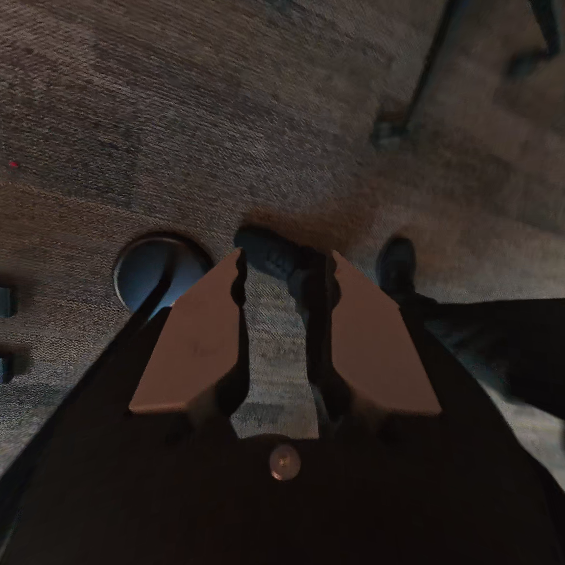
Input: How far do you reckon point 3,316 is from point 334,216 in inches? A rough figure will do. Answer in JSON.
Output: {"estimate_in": 32}
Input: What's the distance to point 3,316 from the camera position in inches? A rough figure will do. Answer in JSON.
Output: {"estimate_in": 25}
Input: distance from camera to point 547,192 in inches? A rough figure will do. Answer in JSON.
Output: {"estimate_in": 31}
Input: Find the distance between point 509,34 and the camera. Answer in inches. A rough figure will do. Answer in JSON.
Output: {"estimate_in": 24}
